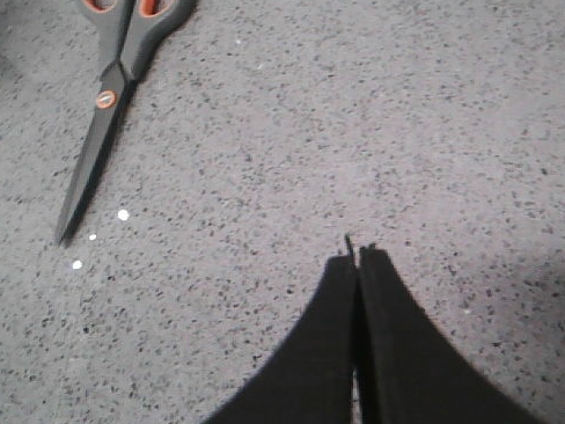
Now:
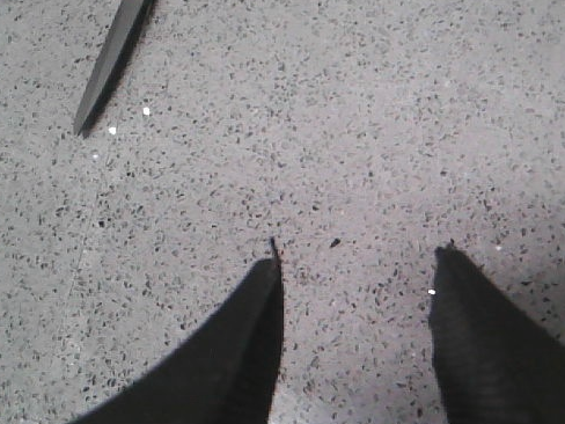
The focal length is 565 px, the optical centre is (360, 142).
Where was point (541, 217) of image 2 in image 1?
[503, 276]
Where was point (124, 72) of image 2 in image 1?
[100, 180]
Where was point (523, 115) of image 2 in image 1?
[475, 179]
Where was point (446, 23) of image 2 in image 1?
[395, 101]
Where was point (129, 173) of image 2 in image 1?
[109, 277]
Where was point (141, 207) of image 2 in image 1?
[123, 310]
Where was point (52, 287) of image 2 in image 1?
[41, 399]
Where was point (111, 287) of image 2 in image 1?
[98, 393]
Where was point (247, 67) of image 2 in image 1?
[215, 162]
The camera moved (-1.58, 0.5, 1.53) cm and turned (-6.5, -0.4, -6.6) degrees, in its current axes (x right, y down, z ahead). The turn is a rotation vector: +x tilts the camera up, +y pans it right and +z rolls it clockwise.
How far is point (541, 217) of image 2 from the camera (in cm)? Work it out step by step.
Same point in image 1: (503, 276)
Lens distortion: small
Without the rotation = (503, 276) rotated by (6.5, 0.4, 6.6) degrees = (492, 225)
Parallax in x = 492 − 541 = -49 px
Pixels from centre = 492 − 360 = 132 px
Depth = (focal length × move right − pixels from centre × move ahead) / parallax = (565 × (-1.58) − 132 × 1.53) / (-49) = (-892.7 − 201.96) / (-49) = -1094.66 / (-49) = 22.3 cm
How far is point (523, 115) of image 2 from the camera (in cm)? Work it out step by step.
Same point in image 1: (475, 179)
Lens distortion: small
Without the rotation = (475, 179) rotated by (6.5, 0.4, 6.6) degrees = (478, 128)
Parallax in x = 478 − 523 = -45 px
Pixels from centre = 478 − 360 = 118 px
Depth = (focal length × move right − pixels from centre × move ahead) / parallax = (565 × (-1.58) − 118 × 1.53) / (-45) = (-892.7 − 180.54) / (-45) = -1073.24 / (-45) = 23.8 cm
